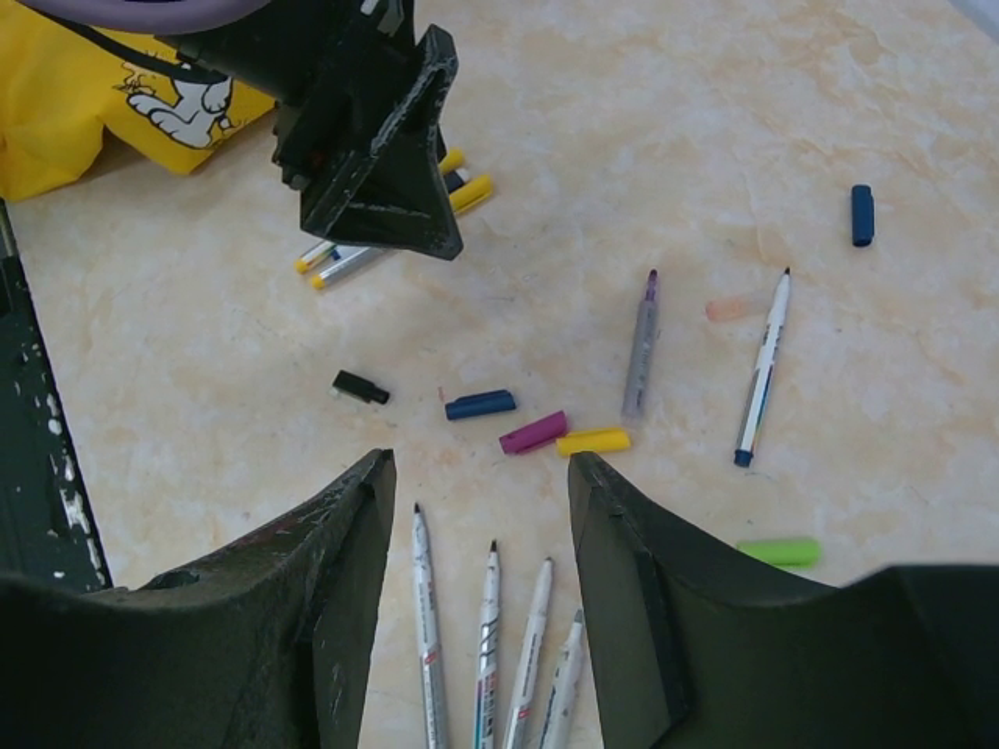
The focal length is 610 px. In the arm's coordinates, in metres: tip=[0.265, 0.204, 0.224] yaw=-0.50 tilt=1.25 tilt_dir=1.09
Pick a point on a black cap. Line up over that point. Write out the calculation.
Black cap: at (348, 383)
Spot straight below the gripper: (507, 554)
Error right in the image ≈ -0.098 m
Error up in the image ≈ 0.099 m
Image right, in the arm's axes = (cos(yaw), sin(yaw)) = (cos(-0.50), sin(-0.50)) = (0.878, -0.479)
Image up, in the arm's axes = (-sin(yaw), cos(yaw)) = (0.479, 0.878)
Move = error right × image right + error up × image up = -0.098 × (0.878, -0.479) + 0.099 × (0.479, 0.878) = (-0.039, 0.134) m
Goal = tip + move = (0.265, 0.204) + (-0.039, 0.134) = (0.226, 0.338) m
Length of the move = √((-0.039)² + 0.134²) = 0.140 m
Lined up already (within 0.02 m)? 0.140 ≥ 0.02, so no
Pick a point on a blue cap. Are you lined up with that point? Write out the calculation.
Blue cap: at (494, 401)
Spot straight below the gripper: (507, 554)
Error right in the image ≈ -0.009 m
Error up in the image ≈ 0.087 m
Image right, in the arm's axes = (cos(yaw), sin(yaw)) = (cos(-0.50), sin(-0.50)) = (0.878, -0.479)
Image up, in the arm's axes = (-sin(yaw), cos(yaw)) = (0.479, 0.878)
Move = error right × image right + error up × image up = -0.009 × (0.878, -0.479) + 0.087 × (0.479, 0.878) = (0.034, 0.081) m
Goal = tip + move = (0.265, 0.204) + (0.034, 0.081) = (0.299, 0.285) m
Length of the move = √(0.034² + 0.081²) = 0.088 m
Lined up (within 0.02 m)? 0.088 ≥ 0.02, so no
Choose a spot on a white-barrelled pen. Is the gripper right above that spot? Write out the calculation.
White-barrelled pen: at (536, 635)
Spot straight below the gripper: (507, 554)
Error right in the image ≈ 0.015 m
Error up in the image ≈ -0.043 m
Image right, in the arm's axes = (cos(yaw), sin(yaw)) = (cos(-0.50), sin(-0.50)) = (0.878, -0.479)
Image up, in the arm's axes = (-sin(yaw), cos(yaw)) = (0.479, 0.878)
Move = error right × image right + error up × image up = 0.015 × (0.878, -0.479) + (-0.043) × (0.479, 0.878) = (-0.007, -0.045) m
Goal = tip + move = (0.265, 0.204) + (-0.007, -0.045) = (0.258, 0.159) m
Length of the move = √((-0.007)² + (-0.045)²) = 0.046 m
Lined up (within 0.02 m)? 0.046 ≥ 0.02, so no
